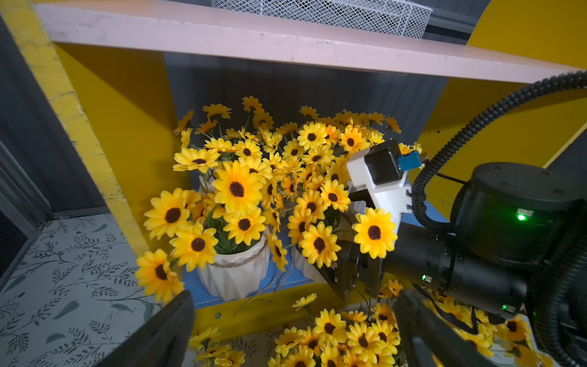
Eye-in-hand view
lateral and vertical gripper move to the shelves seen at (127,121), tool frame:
left: 12 cm / up: 6 cm
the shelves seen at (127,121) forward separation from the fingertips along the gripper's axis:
9 cm
